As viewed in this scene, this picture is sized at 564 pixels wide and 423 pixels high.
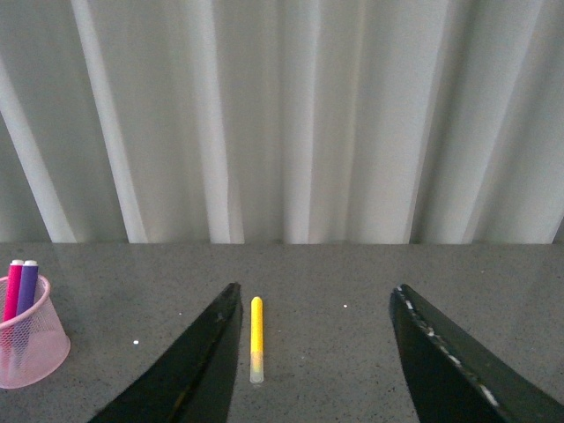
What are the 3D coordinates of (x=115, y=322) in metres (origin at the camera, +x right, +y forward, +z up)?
(-0.226, 0.473, -0.145)

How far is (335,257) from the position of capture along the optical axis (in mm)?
604

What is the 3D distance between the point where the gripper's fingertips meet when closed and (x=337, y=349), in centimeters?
36.5

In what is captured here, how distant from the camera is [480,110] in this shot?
1.729 ft

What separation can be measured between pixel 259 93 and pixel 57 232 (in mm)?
452

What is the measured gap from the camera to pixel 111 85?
50.4 centimetres

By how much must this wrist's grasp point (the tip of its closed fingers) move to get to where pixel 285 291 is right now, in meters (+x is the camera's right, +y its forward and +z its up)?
(-0.003, 0.426, -0.090)

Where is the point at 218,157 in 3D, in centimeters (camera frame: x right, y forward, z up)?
(-10.5, 57.1, 9.5)

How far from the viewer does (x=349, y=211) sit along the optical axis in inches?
26.29

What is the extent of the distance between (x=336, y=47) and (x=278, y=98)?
117 millimetres

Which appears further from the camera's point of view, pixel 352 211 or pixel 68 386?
pixel 352 211

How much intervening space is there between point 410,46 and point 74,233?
0.644 metres

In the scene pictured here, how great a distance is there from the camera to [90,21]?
1.500ft

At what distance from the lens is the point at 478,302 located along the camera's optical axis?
50.4 cm

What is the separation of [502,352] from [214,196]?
0.478 metres

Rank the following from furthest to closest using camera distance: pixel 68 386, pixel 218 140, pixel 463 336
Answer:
pixel 218 140 > pixel 68 386 > pixel 463 336

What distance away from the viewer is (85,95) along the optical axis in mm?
581

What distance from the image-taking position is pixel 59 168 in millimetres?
589

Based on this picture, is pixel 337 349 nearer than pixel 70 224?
Yes

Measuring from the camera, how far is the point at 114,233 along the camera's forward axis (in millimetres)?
710

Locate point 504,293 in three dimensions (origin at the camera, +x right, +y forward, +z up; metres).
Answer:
(0.334, 0.524, -0.116)

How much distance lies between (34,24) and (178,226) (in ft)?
1.248

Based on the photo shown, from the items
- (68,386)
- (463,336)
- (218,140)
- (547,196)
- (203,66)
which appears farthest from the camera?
(547,196)

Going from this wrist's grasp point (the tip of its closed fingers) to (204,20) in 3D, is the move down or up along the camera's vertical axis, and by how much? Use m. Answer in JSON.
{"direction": "up", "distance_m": 0.285}

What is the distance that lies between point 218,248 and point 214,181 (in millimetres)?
123

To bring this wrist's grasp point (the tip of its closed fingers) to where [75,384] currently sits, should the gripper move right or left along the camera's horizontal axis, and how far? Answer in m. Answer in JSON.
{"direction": "left", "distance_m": 0.240}

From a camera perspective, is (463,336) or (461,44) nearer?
(463,336)
